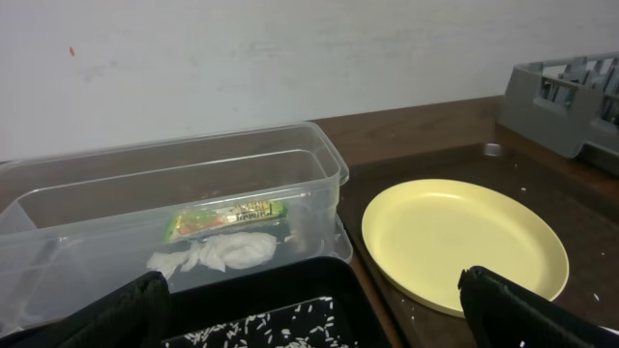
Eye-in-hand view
> What is the projected distance from the fingertips to the plate located at x=443, y=226 along the approach direction?
~212 mm
> How far should the hand move laterally to line up with the plate located at x=443, y=226?
Right by 144 mm
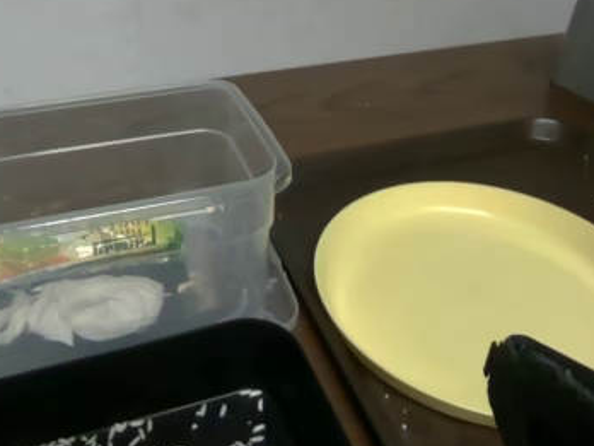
> What is the projected distance from the fingertips to the plate located at x=458, y=265 along the approach direction?
~212 mm
> How far should the hand move laterally to line up with the plate located at x=458, y=265?
Right by 144 mm
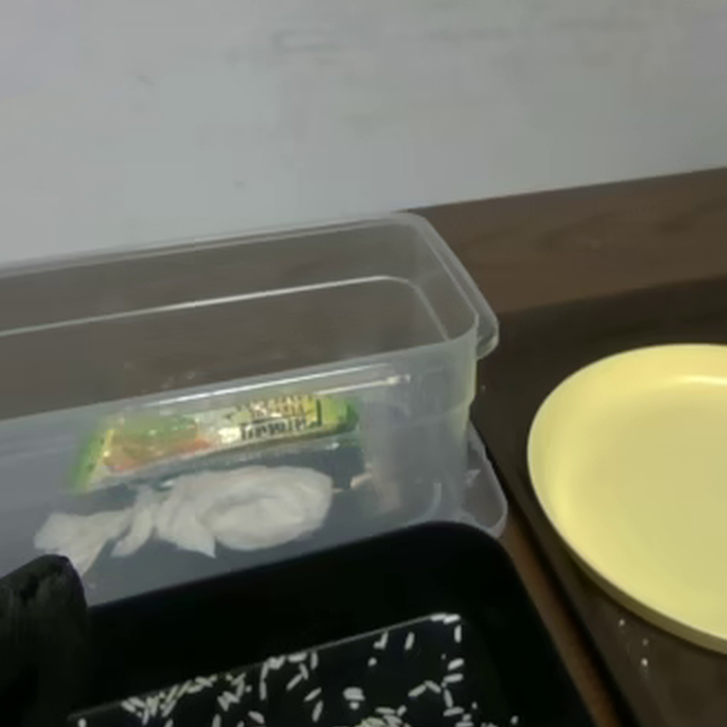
> What is the projected distance from the fingertips to the plate located at x=714, y=453 along the approach direction?
~212 mm
> How far should the hand move laterally to line up with the plate located at x=714, y=453?
Right by 144 mm
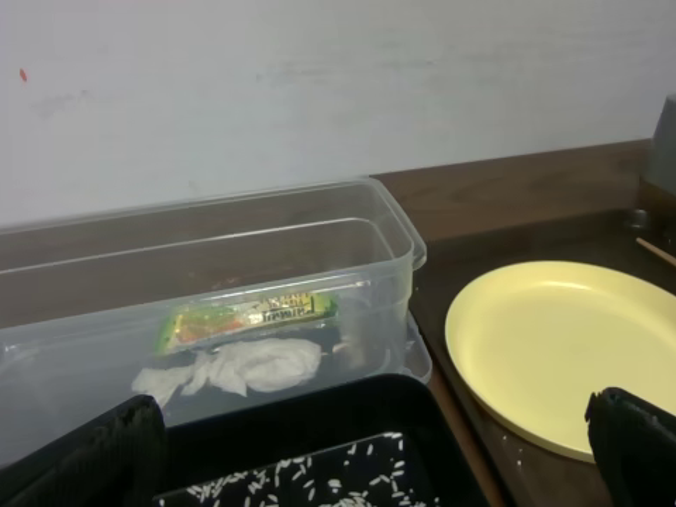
> What is the projected distance from the fingertips to the plate located at x=564, y=330 along the approach direction?
~212 mm
> How far should the hand move laterally to line up with the plate located at x=564, y=330?
Right by 144 mm
